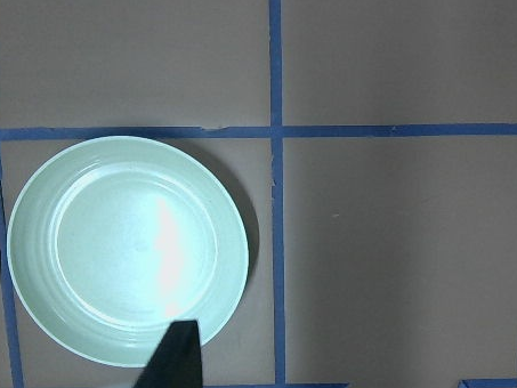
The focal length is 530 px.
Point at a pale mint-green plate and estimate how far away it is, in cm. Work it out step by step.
Position in the image: (127, 243)
Opposite edges: (16, 288), (236, 208)
Size in pixels = √((236 - 16)² + (288 - 208)²) = 234 px
Actual size ≈ 19.8 cm
Distance from the camera = focal length × actual size / size in pixels = 530 × 19.8 / 234 = 44.8 cm
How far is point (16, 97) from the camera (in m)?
0.45
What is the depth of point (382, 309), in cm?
48.8
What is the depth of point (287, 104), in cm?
45.5
